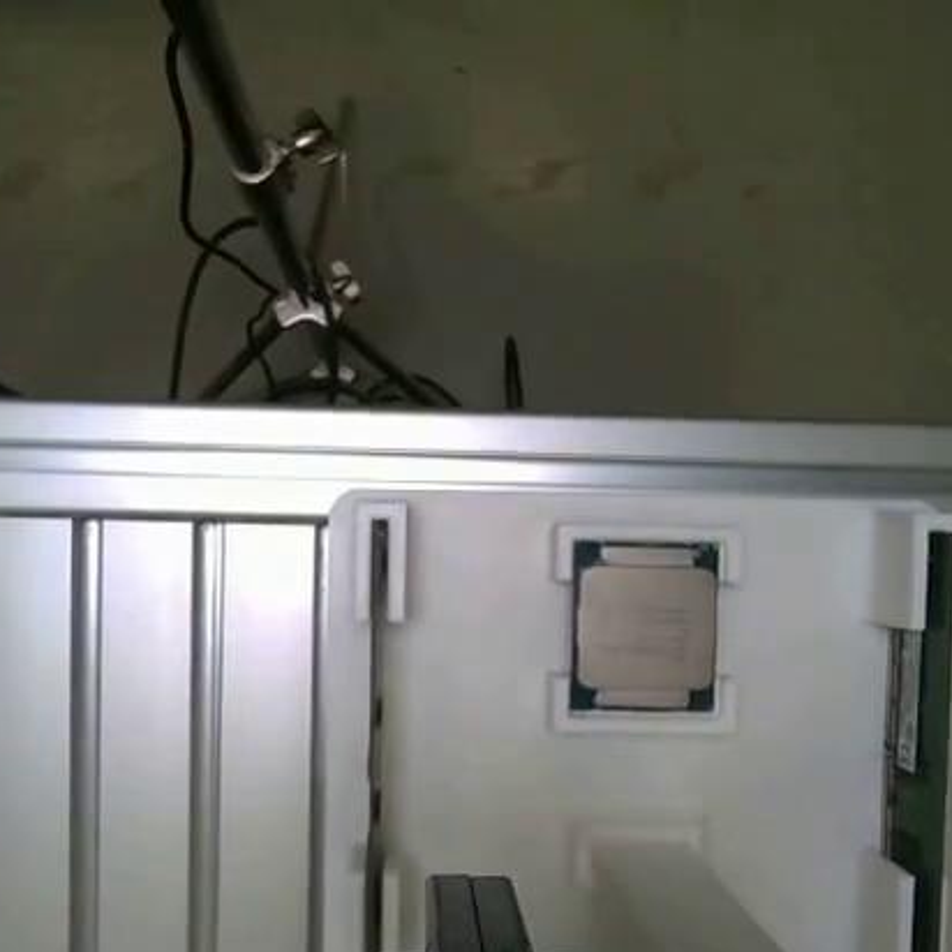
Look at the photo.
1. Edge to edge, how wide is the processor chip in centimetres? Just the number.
4.3
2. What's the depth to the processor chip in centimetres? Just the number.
27.7
